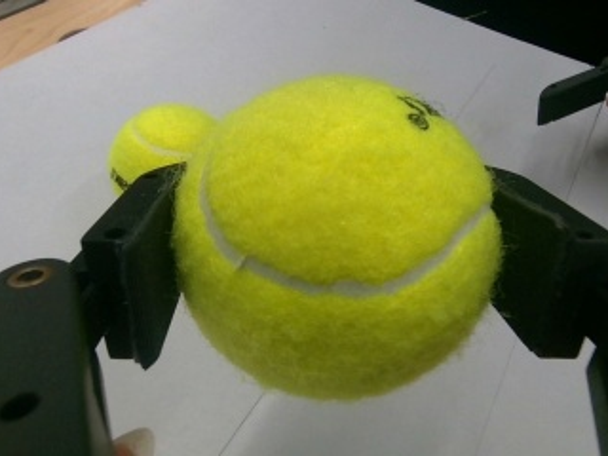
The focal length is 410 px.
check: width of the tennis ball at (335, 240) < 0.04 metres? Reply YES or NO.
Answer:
NO
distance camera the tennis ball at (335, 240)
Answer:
~0.074 metres
